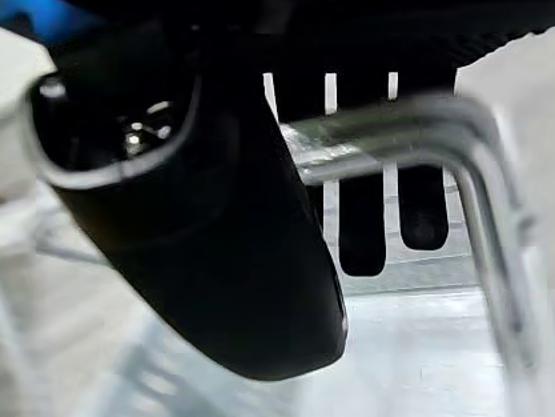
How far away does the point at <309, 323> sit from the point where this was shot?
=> Roughly 8.0 cm from the viewpoint.
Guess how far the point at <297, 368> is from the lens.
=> Its depth is about 9.1 cm.
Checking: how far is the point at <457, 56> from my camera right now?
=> The depth is 6.9 cm.
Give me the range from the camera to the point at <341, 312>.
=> Roughly 9.0 cm.
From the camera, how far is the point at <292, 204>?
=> 6.6 cm from the camera.
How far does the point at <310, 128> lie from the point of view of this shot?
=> 8.5 cm.
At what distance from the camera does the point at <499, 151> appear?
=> 8.9 cm or so.
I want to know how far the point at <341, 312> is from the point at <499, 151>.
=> I get 5.4 cm.
